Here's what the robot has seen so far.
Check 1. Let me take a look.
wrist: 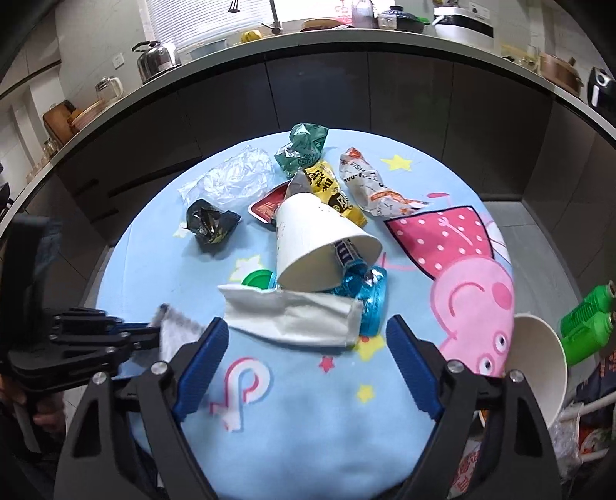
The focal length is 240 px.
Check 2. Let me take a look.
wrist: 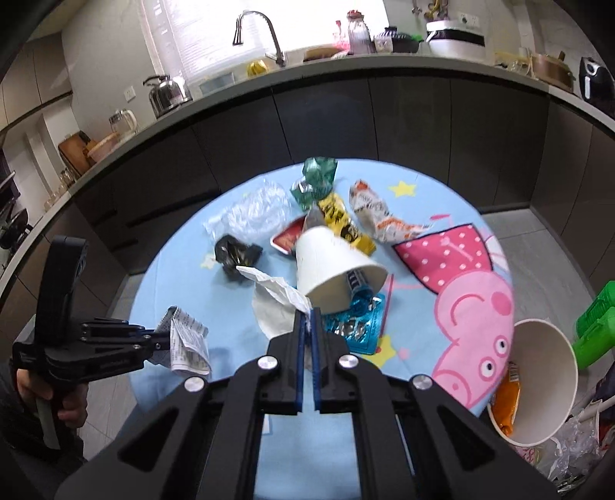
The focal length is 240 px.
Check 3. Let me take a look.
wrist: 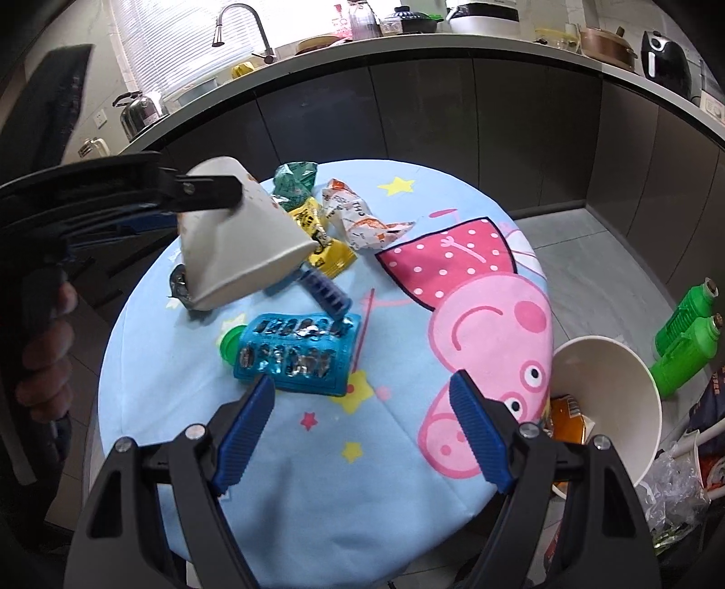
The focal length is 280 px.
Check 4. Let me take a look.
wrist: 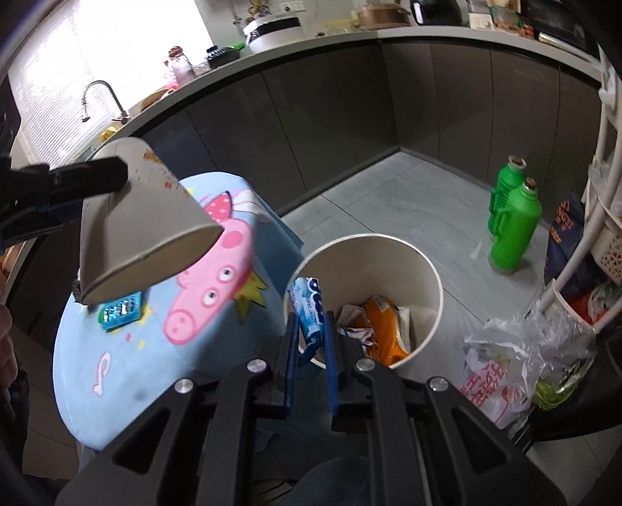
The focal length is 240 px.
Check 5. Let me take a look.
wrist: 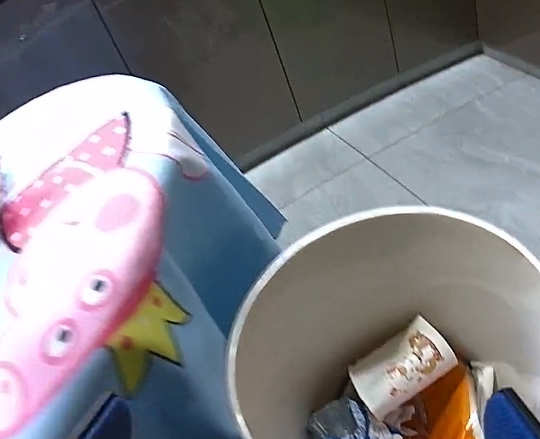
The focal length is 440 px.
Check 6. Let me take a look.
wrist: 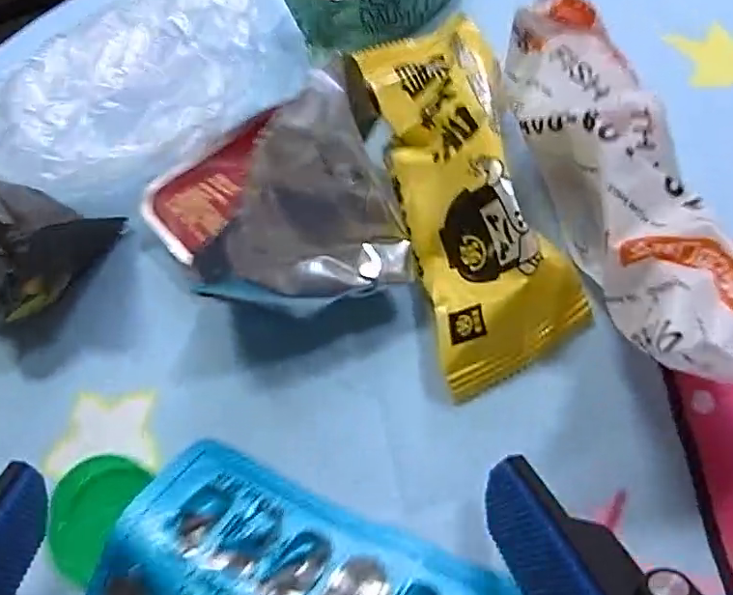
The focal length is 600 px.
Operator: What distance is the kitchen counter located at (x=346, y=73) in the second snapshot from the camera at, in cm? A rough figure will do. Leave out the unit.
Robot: 63
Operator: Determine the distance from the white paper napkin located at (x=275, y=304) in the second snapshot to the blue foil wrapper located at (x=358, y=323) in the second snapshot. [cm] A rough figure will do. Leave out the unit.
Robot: 9
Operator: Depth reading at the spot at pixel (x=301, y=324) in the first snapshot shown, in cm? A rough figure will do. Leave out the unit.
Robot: 17
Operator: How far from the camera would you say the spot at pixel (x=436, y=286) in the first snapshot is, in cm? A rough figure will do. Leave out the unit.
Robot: 19
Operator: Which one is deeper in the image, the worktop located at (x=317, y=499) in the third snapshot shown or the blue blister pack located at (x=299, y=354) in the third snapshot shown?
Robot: blue blister pack
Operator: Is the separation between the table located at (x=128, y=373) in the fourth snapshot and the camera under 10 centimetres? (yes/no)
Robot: no
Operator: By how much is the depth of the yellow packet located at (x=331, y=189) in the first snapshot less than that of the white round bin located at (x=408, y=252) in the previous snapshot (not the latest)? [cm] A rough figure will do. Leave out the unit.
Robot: 5
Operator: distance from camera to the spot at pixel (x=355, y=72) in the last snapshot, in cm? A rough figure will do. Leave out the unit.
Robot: 16
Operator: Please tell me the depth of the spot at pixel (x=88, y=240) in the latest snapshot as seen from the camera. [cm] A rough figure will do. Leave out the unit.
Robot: 18
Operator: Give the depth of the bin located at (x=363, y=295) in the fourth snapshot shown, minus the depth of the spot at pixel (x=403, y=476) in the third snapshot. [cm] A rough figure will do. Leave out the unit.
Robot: 30
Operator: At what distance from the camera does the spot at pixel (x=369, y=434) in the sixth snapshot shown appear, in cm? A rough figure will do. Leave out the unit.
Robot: 15
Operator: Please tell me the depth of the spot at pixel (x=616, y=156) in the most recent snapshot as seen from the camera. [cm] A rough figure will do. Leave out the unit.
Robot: 12
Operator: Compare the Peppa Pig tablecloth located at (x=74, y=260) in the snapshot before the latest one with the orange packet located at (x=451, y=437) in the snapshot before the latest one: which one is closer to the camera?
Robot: Peppa Pig tablecloth
